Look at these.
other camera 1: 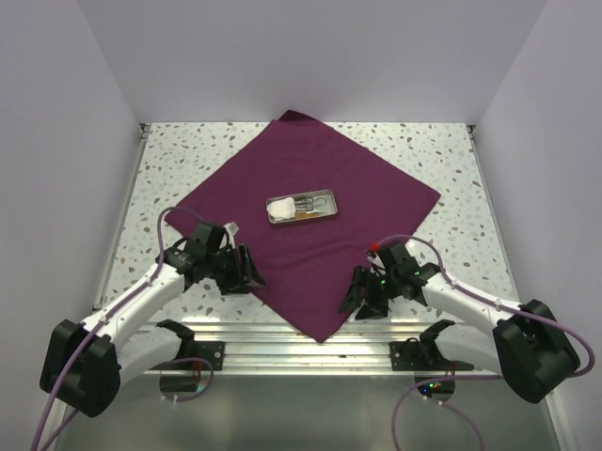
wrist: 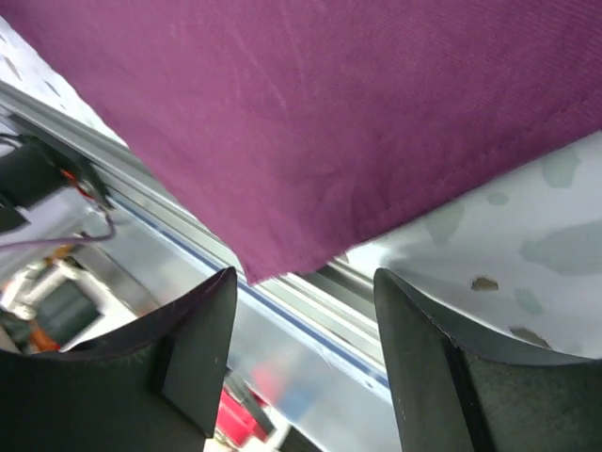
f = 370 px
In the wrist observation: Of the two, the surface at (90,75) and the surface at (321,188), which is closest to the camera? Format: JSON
{"estimate": "surface at (321,188)"}
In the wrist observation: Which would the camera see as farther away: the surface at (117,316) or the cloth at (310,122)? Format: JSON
{"estimate": "surface at (117,316)"}
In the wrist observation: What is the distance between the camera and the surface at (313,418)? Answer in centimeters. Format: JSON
{"estimate_cm": 48.6}
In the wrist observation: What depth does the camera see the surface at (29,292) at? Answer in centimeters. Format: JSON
{"estimate_cm": 133.5}
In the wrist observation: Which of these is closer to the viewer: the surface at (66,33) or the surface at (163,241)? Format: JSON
{"estimate": "surface at (66,33)"}
